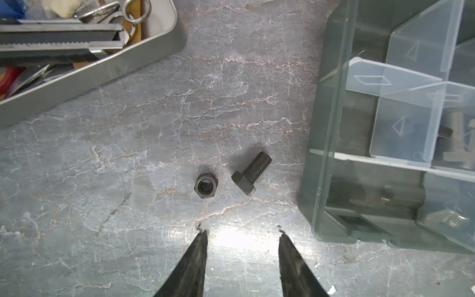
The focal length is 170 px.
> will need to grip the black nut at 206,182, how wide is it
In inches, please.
0.8 inches wide.
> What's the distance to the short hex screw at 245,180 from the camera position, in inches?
I'd estimate 5.9 inches.
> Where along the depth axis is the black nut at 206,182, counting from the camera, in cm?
Looks like 16.3 centimetres.
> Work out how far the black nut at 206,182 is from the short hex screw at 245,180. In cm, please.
~4.0 centimetres
